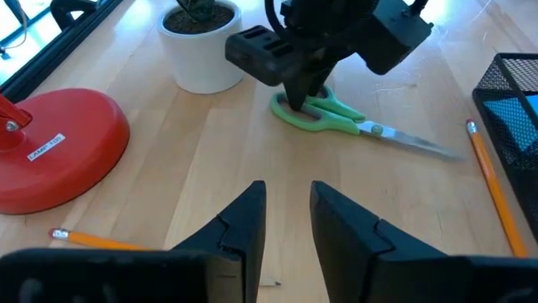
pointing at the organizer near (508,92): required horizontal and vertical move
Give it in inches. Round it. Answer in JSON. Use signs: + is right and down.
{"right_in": 8, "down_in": 0}

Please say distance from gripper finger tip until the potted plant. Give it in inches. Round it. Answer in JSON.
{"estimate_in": 11}

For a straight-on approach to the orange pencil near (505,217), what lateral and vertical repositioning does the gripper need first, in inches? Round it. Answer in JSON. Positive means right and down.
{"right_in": 7, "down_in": 3}

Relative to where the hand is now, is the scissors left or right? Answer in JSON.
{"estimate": "right"}

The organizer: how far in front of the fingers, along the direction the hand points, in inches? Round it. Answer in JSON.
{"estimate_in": 6}

